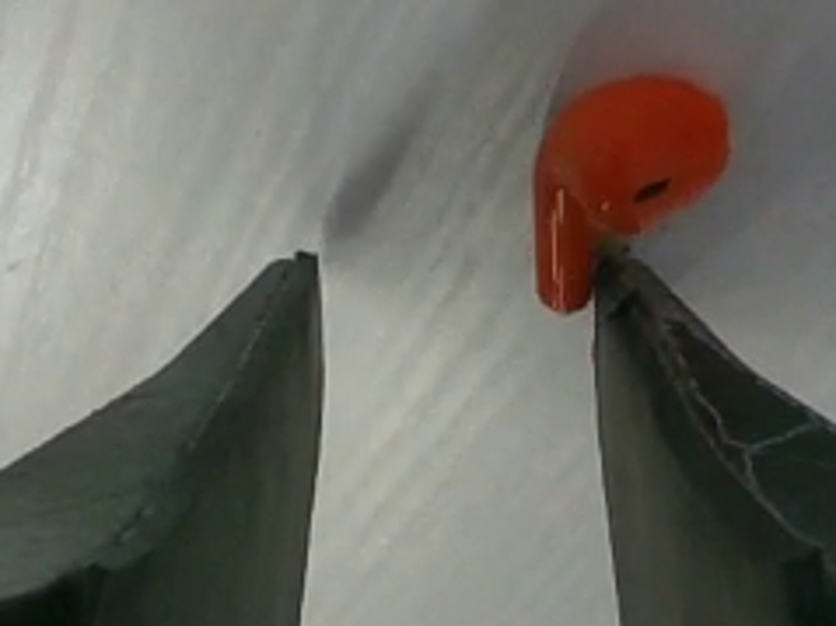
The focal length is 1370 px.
<question>If the orange earbud at (x=634, y=152) were pushed to the right in the image, would it end up nearer the photo's centre?</question>
<answer>no</answer>
<question>After spinning the image half a turn, is the orange earbud at (x=634, y=152) on the right-hand side?</question>
<answer>no</answer>
